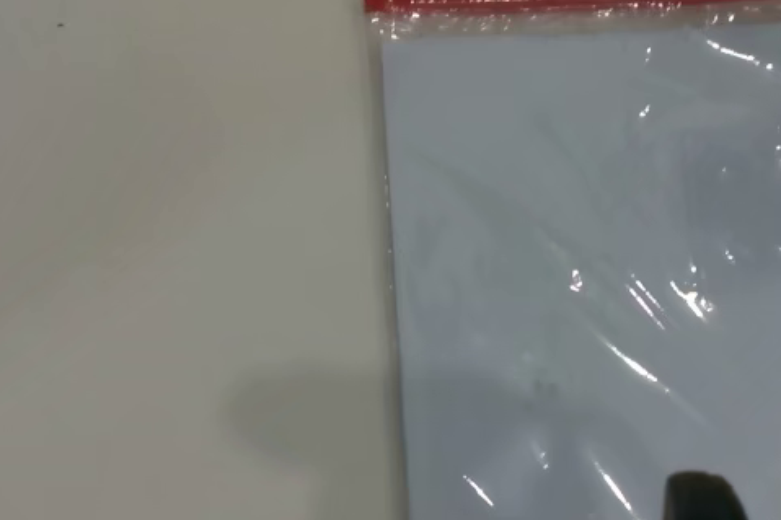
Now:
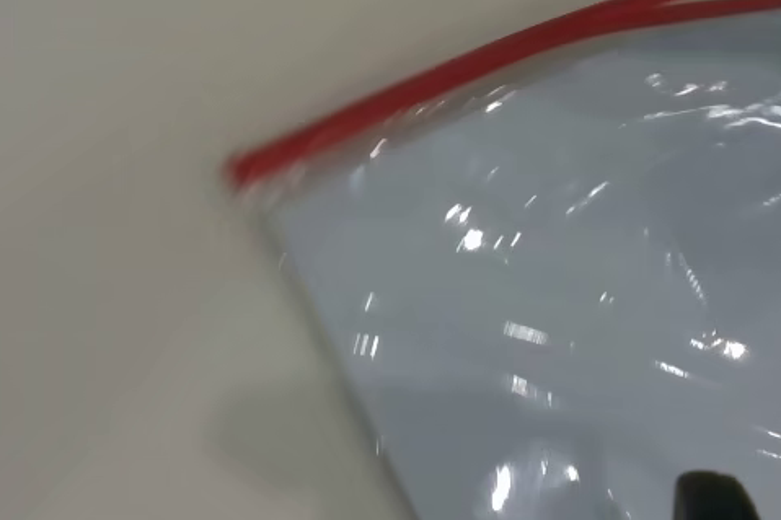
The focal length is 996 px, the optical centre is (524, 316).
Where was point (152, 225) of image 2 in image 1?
[291, 163]
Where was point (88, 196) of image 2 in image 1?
[242, 131]
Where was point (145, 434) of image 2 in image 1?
[263, 338]
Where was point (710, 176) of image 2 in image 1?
[773, 188]
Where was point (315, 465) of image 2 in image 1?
[400, 386]
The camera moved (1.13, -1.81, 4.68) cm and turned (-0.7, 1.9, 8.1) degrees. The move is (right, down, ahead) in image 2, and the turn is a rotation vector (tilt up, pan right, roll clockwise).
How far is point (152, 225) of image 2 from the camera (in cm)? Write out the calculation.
Match in image 1: (291, 163)
Lens distortion: small
With the camera's turn undone = (291, 163) rotated by (0.7, -1.9, -8.1) degrees = (235, 186)
Parallax in x = 235 − 152 = 83 px
Pixels from centre = 235 − 524 = -289 px
Depth = (focal length × move right − pixels from centre × move ahead) ÷ parallax = (996 × 1.13 − (-289) × 4.68) ÷ 83 = (1125.48 − (-1352.52)) ÷ 83 = 2478 ÷ 83 = 29.9 cm
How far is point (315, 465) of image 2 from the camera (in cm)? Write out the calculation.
Match in image 1: (400, 386)
Lens distortion: small
With the camera's turn undone = (400, 386) rotated by (0.7, -1.9, -8.1) degrees = (377, 393)
Parallax in y = 393 − 465 = -72 px
Pixels from centre = 393 − 316 = 77 px
Depth = (focal length × move down − pixels from centre × move ahead) ÷ parallax = (996 × (-1.81) − 77 × 4.68) ÷ (-72) = (-1802.76 − 360.36) ÷ (-72) = -2163.12 ÷ (-72) = 30.0 cm
